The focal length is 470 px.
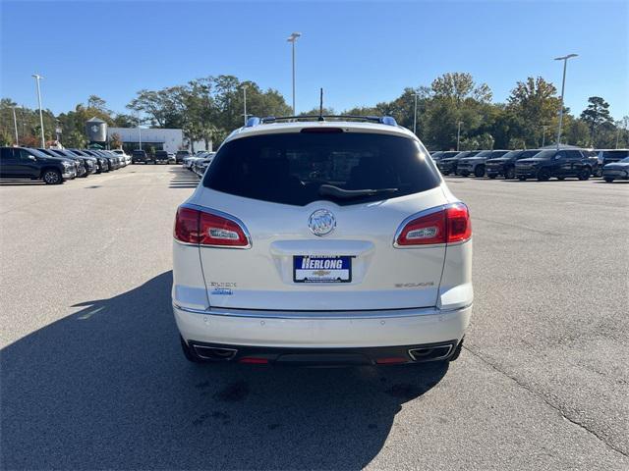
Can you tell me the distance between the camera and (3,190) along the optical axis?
2078 centimetres

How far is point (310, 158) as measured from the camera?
3.46m

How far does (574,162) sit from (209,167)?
1260 inches

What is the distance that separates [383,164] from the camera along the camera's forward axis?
123 inches

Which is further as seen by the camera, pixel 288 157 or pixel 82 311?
pixel 82 311

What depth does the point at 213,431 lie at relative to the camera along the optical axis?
2961mm

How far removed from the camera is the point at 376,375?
12.3ft

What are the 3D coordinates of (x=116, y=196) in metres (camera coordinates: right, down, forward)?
(-7.54, -1.48, 17.80)

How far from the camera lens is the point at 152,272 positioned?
6.69 meters

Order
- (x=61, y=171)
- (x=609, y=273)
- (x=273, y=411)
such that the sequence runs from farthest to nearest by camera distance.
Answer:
(x=61, y=171)
(x=609, y=273)
(x=273, y=411)

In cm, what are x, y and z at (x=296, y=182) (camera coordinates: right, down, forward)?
(-12, -34, 300)

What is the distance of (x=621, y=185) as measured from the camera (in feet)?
83.6

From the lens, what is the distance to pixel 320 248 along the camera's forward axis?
2.82 meters

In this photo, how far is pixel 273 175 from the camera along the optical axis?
3043mm

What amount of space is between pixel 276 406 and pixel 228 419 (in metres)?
0.35

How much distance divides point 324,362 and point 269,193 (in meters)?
1.09

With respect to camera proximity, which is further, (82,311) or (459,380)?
(82,311)

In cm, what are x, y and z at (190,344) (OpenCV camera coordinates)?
(-80, 70, 300)

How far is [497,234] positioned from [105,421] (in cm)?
855

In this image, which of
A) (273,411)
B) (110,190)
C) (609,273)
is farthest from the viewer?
(110,190)

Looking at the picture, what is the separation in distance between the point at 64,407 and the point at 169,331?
137 centimetres

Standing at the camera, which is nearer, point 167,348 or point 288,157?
point 288,157

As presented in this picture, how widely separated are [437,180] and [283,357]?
5.06 feet
